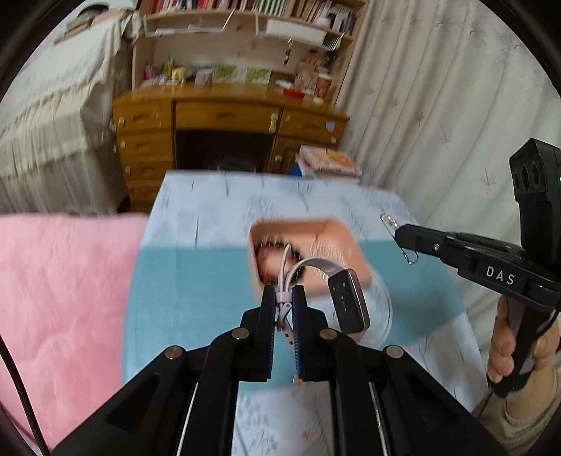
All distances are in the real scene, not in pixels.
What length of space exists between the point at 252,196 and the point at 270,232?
12.0 centimetres

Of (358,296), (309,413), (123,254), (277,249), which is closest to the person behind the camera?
(358,296)

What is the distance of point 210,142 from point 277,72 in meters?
0.655

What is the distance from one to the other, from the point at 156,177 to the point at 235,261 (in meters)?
0.978

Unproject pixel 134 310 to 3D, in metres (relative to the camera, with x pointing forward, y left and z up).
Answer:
(0.241, 0.203, -0.103)

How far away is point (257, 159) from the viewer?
1.322m

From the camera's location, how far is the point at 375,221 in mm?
482

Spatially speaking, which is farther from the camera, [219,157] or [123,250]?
[219,157]

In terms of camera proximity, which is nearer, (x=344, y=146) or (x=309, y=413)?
(x=309, y=413)

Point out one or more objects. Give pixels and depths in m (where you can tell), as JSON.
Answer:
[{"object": "pin", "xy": [389, 221]}, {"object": "smartwatch", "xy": [347, 302], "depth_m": 0.129}, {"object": "wooden dresser", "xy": [224, 119], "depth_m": 0.861}, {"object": "pink blanket", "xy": [60, 298]}, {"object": "pink tray", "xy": [337, 228], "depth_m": 0.384}]

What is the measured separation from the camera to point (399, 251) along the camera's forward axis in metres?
0.432

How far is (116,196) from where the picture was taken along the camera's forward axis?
1021 millimetres

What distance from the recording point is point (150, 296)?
26.2cm

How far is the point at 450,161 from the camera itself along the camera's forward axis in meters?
0.485

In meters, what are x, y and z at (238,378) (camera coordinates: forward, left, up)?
(0.065, 0.015, -0.051)

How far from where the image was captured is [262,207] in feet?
1.409

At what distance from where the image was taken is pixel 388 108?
0.730 metres

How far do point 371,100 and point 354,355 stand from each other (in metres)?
1.093
